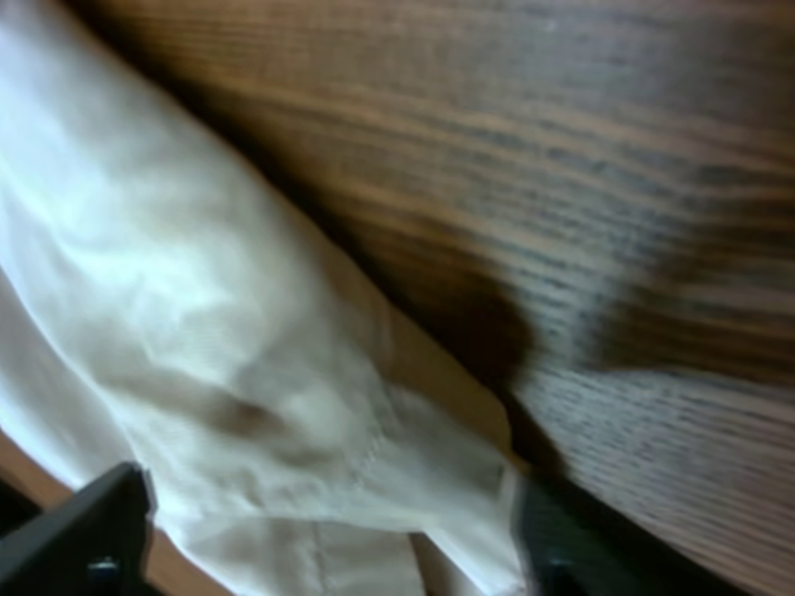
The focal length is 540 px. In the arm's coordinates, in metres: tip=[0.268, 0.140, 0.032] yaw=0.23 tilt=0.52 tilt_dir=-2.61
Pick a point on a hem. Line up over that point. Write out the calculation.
Hem: pixel (330, 500)
Where the gripper would land: (371, 433)
Error right in the picture ≈ -0.006 m
Error up in the picture ≈ -0.020 m
Picture right, in the arm's axes = (cos(yaw), sin(yaw)) = (cos(0.23), sin(0.23)) = (0.974, 0.228)
Picture up, in the arm's axes = (-sin(yaw), cos(yaw)) = (-0.228, 0.974)
Move = error right × picture right + error up × picture up = -0.006 × (0.974, 0.228) + (-0.020) × (-0.228, 0.974) = (-0.001, -0.021) m
Target = tip + move = (0.268, 0.140) + (-0.001, -0.021) = (0.267, 0.119) m
Length of the move = √((-0.001)² + (-0.021)²) = 0.021 m
Lined up to begin with (within 0.02 m)? 0.021 ≥ 0.02, so no
